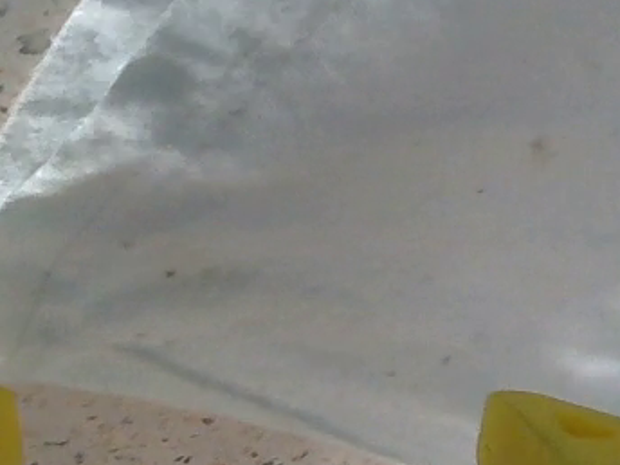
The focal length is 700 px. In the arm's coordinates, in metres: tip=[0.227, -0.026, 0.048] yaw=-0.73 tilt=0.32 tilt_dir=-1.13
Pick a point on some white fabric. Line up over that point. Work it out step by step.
White fabric: pixel (415, 114)
Spot straight below the gripper: (180, 229)
Error right in the image ≈ 0.044 m
Error up in the image ≈ 0.018 m
Image right, in the arm's axes = (cos(yaw), sin(yaw)) = (cos(-0.73), sin(-0.73)) = (0.745, -0.667)
Image up, in the arm's axes = (-sin(yaw), cos(yaw)) = (0.667, 0.745)
Move = error right · image right + error up · image up = 0.044 · (0.745, -0.667) + 0.018 · (0.667, 0.745) = (0.045, -0.016) m
New position = tip + move = (0.227, -0.026) + (0.045, -0.016) = (0.272, -0.042) m
Distance to move = √(0.045² + (-0.016)²) = 0.048 m
Lined up to begin with (within 0.02 m)? 0.048 ≥ 0.02, so no
